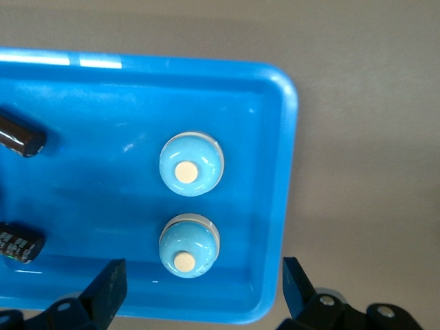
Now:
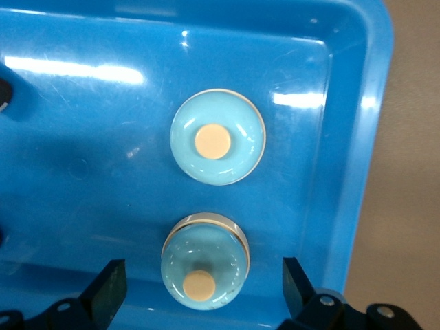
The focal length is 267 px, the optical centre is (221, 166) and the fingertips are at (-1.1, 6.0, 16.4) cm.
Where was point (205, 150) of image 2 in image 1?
[182, 178]
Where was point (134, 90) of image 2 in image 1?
[132, 133]
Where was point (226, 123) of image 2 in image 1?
[194, 159]
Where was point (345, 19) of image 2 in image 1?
[268, 86]
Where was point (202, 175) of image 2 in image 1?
[182, 191]
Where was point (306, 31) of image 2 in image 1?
[246, 89]
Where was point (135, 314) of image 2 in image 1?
[144, 286]
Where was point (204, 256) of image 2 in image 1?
[187, 242]
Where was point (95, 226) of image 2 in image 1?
[111, 225]
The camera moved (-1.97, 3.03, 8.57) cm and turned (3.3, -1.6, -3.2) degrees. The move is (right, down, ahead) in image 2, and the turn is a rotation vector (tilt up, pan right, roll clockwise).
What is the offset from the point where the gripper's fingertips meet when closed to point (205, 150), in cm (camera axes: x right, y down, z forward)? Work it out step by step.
Same point in image 1: (182, 178)
Lens distortion: small
With the camera's turn undone = (182, 178) rotated by (-3.3, 1.6, 3.2) degrees = (188, 191)
Shift in y = 191 - 150 = 41 px
Pixels from centre = 191 - 166 = 25 px
Depth = (focal length × move down - pixels from centre × move ahead) / shift = (267 × 3.03 - 25 × 8.57) / 41 = (809.01 - 214.25) / 41 = 594.76 / 41 = 14.5 cm
Right of the camera = (x - centre x) × depth / focal length = (205 - 221) × 14.5 / 267 = -0.9 cm
Down from the camera = (y - centre y) × depth / focal length = (150 - 166) × 14.5 / 267 = -0.9 cm
From the fingertips = (right, down, depth) - fingertips = (-0.9, -0.9, 14.5) - (-1.1, 6.0, 16.4) = (0.2, -6.9, -1.9) cm
Between the fingers? no
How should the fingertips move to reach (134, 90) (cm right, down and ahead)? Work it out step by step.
Same point in image 1: (132, 133)
Lens distortion: small
With the camera's turn undone = (132, 133) rotated by (-3.3, 1.6, 3.2) degrees = (142, 144)
Shift in y = 144 - 90 = 54 px
Pixels from centre = 144 - 166 = -22 px
Depth = (focal length × move down - pixels from centre × move ahead) / shift = (267 × 3.03 - (-22) × 8.57) / 54 = (809.01 - (-188.54)) / 54 = 997.55 / 54 = 18.5 cm
Right of the camera = (x - centre x) × depth / focal length = (134 - 221) × 18.5 / 267 = -6.0 cm
Down from the camera = (y - centre y) × depth / focal length = (90 - 166) × 18.5 / 267 = -5.3 cm
From the fingertips = (right, down, depth) - fingertips = (-6.0, -5.3, 18.5) - (-1.1, 6.0, 16.4) = (-4.9, -11.3, 2.1) cm
Between the fingers? no
